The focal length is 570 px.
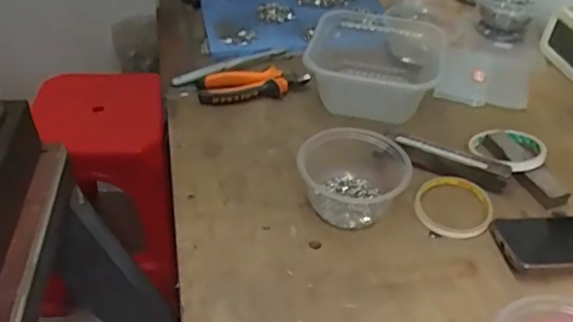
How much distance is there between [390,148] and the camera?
2.079ft

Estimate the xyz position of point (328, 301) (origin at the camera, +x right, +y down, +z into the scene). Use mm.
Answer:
(39, 130, 526)

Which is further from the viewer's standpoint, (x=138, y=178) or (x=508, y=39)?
(x=138, y=178)

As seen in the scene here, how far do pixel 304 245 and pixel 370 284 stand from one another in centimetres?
7.8

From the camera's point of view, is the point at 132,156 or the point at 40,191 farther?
the point at 132,156

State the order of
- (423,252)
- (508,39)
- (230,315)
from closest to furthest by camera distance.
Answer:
(230,315)
(423,252)
(508,39)

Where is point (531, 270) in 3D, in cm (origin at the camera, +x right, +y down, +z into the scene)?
(23.4, 10.4, 54.0)

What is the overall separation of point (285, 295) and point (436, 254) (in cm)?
16.1

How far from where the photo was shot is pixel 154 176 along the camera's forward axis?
1.088 meters

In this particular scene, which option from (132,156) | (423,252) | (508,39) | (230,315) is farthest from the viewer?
(132,156)

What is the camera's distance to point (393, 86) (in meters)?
0.673

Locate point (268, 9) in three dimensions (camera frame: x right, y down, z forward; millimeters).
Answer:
(-28, -235, 875)

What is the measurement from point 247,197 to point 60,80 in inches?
30.72

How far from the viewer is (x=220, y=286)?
535 mm

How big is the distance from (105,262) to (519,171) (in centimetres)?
59.6

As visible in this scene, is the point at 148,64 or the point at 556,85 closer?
the point at 556,85

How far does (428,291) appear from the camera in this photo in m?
0.533

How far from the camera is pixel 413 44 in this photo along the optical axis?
2.655 ft

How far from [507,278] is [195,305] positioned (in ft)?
0.982

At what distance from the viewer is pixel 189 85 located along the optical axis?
2.473ft

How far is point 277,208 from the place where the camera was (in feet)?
1.963

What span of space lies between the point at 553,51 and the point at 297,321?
1.940ft

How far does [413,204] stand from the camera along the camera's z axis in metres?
0.610
